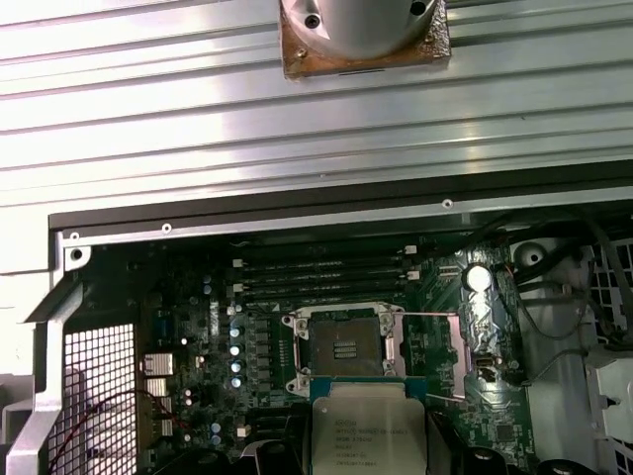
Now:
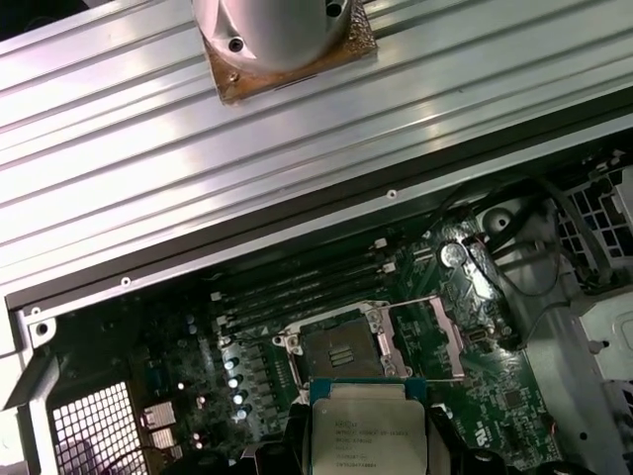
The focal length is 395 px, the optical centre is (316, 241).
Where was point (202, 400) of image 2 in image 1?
[201, 359]
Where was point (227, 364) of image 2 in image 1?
[233, 331]
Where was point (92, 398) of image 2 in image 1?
[102, 332]
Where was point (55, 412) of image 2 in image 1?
[68, 336]
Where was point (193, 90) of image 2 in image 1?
[256, 57]
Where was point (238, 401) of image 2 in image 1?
[235, 369]
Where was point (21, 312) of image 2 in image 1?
[60, 233]
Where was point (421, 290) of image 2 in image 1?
[439, 305]
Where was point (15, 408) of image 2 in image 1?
[34, 323]
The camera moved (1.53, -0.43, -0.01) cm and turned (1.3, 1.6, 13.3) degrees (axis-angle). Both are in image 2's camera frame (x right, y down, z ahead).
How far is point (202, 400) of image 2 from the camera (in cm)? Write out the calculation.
In image 1: (201, 359)
Lens distortion: small
Corrected for the turn = (201, 359) rotated by (-1.3, -1.6, -13.3) degrees = (220, 395)
Parallax in x = 220 - 202 = 18 px
Pixels from centre = 220 - 316 = -96 px
Depth = (focal length * move right - pixels from centre * move ahead) / parallax = (395 * 1.53 - (-96) * (-0.01)) / 18 = (604.35 - 0.96) / 18 = 603.39 / 18 = 33.5 cm
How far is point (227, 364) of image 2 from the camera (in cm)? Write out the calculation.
In image 1: (233, 331)
Lens distortion: small
Corrected for the turn = (233, 331) rotated by (-1.3, -1.6, -13.3) degrees = (245, 359)
Parallax in x = 245 - 227 = 18 px
Pixels from centre = 245 - 316 = -71 px
Depth = (focal length * move right - pixels from centre * move ahead) / parallax = (395 * 1.53 - (-71) * (-0.01)) / 18 = (604.35 - 0.71) / 18 = 603.64 / 18 = 33.5 cm
